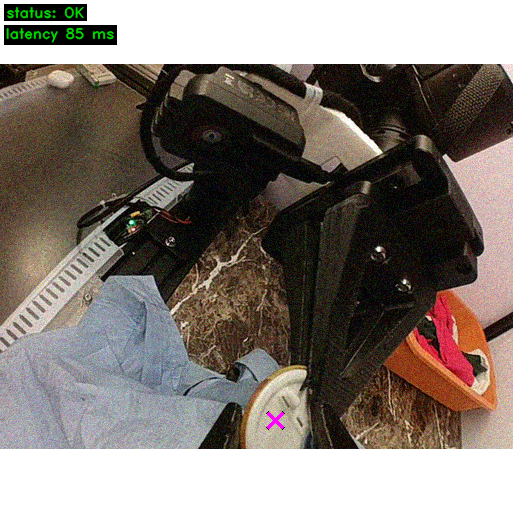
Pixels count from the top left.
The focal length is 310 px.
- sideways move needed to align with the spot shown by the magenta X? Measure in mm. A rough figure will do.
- Close to 1 mm left.
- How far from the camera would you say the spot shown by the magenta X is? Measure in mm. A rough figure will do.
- 87 mm, roughly.
